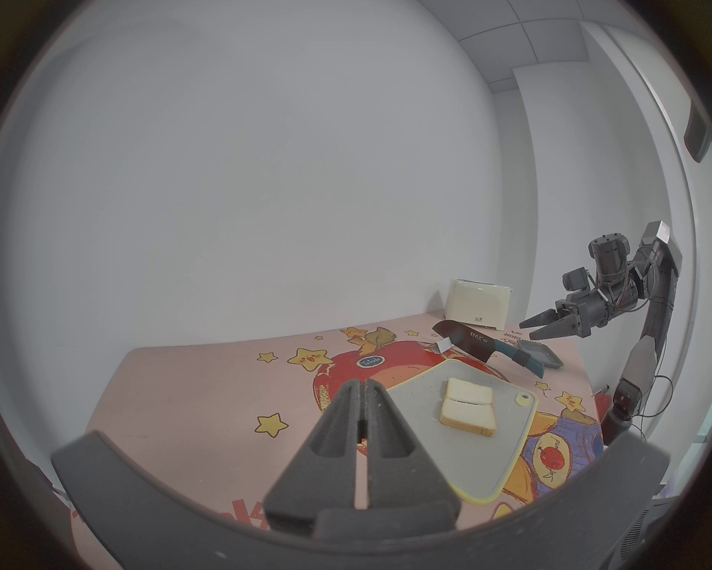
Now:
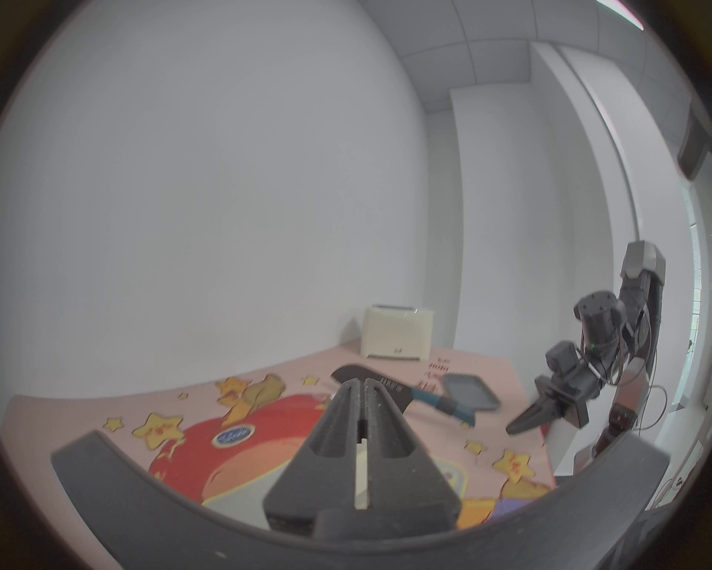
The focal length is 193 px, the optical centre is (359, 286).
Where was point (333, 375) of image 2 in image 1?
[433, 329]
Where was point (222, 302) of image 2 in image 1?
[350, 268]
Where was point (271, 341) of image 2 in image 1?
[380, 301]
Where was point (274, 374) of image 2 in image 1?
[383, 327]
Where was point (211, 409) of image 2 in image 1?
[346, 346]
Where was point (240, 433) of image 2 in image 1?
[375, 360]
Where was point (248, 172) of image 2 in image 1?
[365, 165]
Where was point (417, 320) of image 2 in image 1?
[497, 293]
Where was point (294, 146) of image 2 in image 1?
[394, 142]
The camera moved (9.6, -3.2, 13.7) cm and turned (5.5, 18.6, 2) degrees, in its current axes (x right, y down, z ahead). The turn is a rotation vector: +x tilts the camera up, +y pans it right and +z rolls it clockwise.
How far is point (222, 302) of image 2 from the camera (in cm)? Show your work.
Same point in image 1: (350, 268)
Lens distortion: too large to triangulate
Depth: about 35.0 cm
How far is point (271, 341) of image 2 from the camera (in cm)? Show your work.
Same point in image 1: (380, 301)
Lens distortion: too large to triangulate
Depth: about 45.4 cm
